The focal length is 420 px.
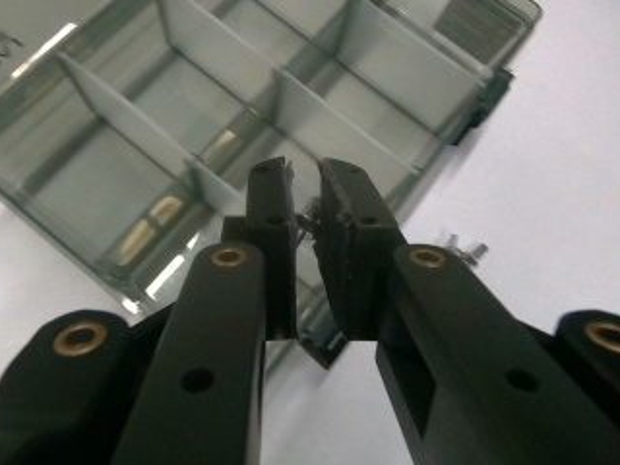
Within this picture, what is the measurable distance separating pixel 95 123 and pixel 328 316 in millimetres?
132

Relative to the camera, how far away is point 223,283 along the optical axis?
71mm

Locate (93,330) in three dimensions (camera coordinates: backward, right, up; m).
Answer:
(-0.063, -0.033, -0.015)

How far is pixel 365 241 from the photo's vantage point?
8.5 cm

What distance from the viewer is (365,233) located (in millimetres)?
84

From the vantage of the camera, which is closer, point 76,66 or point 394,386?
point 394,386

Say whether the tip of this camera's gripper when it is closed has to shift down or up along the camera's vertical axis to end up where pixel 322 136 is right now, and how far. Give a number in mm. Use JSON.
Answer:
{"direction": "up", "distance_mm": 35}

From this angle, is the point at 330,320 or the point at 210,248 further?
the point at 330,320

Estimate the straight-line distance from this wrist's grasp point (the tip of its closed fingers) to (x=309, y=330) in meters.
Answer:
0.05

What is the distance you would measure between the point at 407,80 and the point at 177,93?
10.5cm

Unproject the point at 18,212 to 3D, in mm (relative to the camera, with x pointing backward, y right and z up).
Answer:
(-160, -118, 8)

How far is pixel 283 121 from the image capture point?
18.5 cm

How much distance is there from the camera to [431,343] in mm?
65

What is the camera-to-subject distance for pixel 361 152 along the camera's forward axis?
0.17 meters

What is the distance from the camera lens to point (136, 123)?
5.97 inches

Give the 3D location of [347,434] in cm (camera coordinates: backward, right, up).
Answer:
(-16.8, 1.5, -8.0)

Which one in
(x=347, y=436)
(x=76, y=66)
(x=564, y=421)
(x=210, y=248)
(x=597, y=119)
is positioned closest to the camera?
(x=564, y=421)

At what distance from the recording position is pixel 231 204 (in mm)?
155

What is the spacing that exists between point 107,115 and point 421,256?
149 mm

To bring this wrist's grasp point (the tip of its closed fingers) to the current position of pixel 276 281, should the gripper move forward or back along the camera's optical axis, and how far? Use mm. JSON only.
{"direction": "back", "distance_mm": 20}

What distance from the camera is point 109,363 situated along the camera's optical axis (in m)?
0.06

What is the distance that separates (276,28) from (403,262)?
17.1 cm

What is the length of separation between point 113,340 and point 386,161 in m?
0.12

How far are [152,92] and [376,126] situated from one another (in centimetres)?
10.6

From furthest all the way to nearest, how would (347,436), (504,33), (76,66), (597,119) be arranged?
(597,119) → (504,33) → (347,436) → (76,66)

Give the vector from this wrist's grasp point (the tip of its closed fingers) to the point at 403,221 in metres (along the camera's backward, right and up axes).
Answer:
(-0.086, 0.045, 0.000)

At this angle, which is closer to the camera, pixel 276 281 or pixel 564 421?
pixel 564 421
